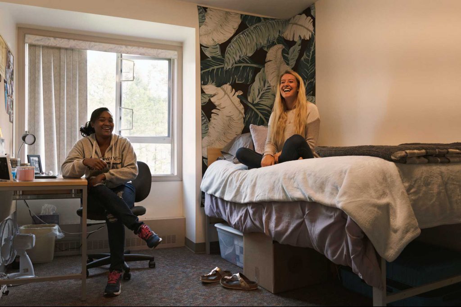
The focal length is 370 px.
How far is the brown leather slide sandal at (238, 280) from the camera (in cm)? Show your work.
Edge pixels: (219, 281), (257, 284)
True size ≈ 22.4 cm
Size in pixels = √((257 - 219)² + (284 - 281)²) = 38 px
Distance from the camera = focal length · true size / size in pixels = 370 · 22.4 / 38 = 218.1 cm
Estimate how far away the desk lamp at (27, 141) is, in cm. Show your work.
Edge pixels: (35, 136), (14, 166)
True size ≈ 27.1 cm
Size in pixels = √((35 - 14)² + (166 - 136)²) = 37 px
Distance from the camera = focal length · true size / size in pixels = 370 · 27.1 / 37 = 271.0 cm
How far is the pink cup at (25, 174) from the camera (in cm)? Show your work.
Edge pixels: (16, 173), (34, 173)
True size ≈ 10.2 cm
Size in pixels = 34 - 16 = 18 px
Distance from the camera = focal length · true size / size in pixels = 370 · 10.2 / 18 = 209.7 cm
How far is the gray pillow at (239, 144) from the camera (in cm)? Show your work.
Edge pixels: (222, 159), (250, 134)
True size ≈ 32.2 cm
Size in pixels = √((250 - 222)² + (159 - 134)²) = 38 px
Distance from the camera = focal length · true size / size in pixels = 370 · 32.2 / 38 = 313.5 cm
